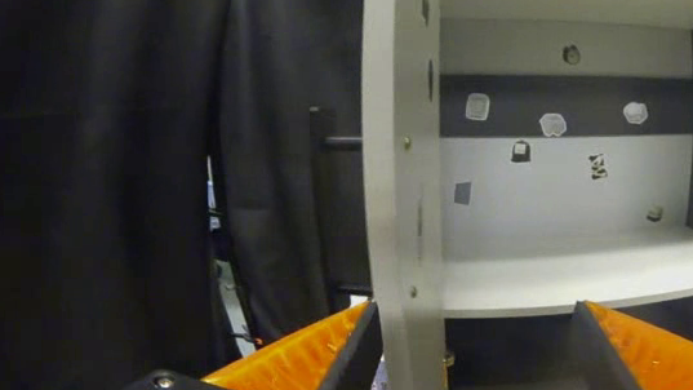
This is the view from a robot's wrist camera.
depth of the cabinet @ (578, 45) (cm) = 57.6
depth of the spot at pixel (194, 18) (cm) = 66.7
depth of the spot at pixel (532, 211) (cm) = 66.1
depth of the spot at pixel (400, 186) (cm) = 19.0
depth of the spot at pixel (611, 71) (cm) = 57.0
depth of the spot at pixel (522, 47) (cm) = 60.2
